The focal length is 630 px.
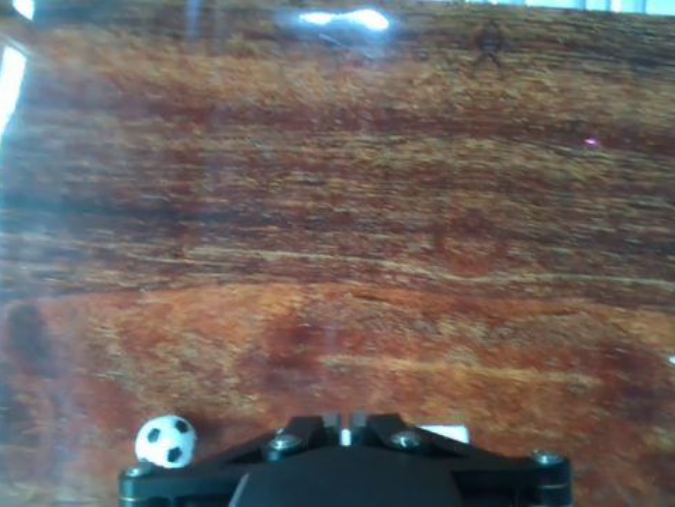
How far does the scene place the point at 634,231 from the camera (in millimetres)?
416

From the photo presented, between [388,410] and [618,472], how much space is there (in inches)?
6.24

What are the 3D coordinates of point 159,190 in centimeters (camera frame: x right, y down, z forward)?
(-11.9, -4.2, 42.9)

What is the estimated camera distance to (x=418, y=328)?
0.425 meters

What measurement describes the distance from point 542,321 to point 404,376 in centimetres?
9.9

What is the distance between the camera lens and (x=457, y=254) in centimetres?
42.1

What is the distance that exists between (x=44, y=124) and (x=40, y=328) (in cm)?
13.6

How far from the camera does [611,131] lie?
41.3 cm

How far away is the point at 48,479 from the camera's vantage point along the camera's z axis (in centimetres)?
43.7

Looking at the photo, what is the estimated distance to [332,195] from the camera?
1.391ft

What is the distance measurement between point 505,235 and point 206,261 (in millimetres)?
201

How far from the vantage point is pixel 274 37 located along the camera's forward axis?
0.423 m

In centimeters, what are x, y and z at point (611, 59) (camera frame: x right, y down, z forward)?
(17.9, -12.7, 41.1)

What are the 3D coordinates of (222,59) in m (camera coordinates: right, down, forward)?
(-0.076, -0.129, 0.425)

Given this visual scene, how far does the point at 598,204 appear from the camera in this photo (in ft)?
1.364

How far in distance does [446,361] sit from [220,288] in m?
0.160

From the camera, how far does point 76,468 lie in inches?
17.16

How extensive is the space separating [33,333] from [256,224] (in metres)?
0.166
